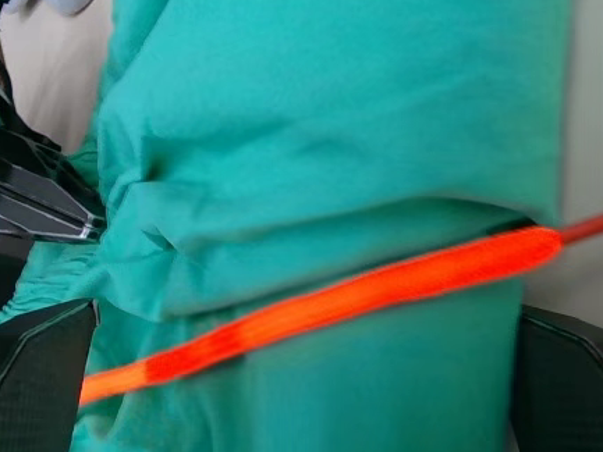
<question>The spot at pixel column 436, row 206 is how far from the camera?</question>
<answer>It's 8.8 cm away.</answer>
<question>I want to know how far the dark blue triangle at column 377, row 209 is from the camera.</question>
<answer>The camera can't see the dark blue triangle from here.</answer>
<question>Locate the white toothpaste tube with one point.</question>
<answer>I don't see the white toothpaste tube anywhere in the frame.</answer>
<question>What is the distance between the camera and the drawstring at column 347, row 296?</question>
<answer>It's roughly 8.8 cm from the lens.</answer>
